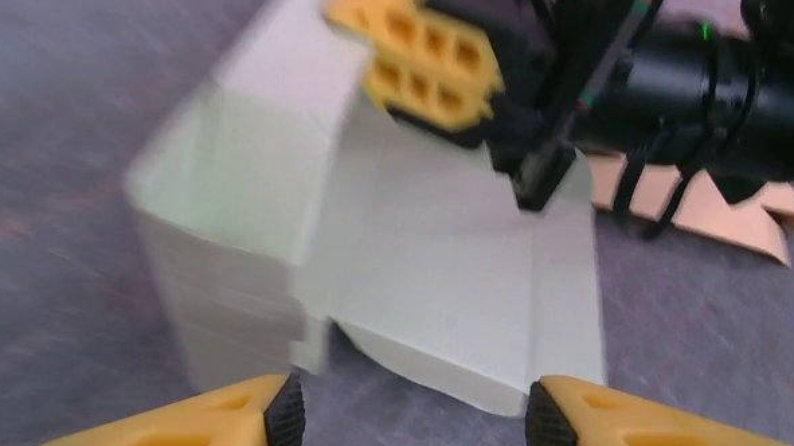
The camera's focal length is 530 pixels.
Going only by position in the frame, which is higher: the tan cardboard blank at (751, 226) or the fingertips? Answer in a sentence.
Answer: In the frame, the tan cardboard blank at (751, 226) appears higher than the fingertips.
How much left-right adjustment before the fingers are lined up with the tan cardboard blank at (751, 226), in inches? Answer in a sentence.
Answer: Lining my fingers up with the tan cardboard blank at (751, 226) takes a sideways move of 10.1 inches to the right.
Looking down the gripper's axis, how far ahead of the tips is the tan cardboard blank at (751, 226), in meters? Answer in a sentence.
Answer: The gripper's remaining advance to be level with the tan cardboard blank at (751, 226) is 0.289 meters.
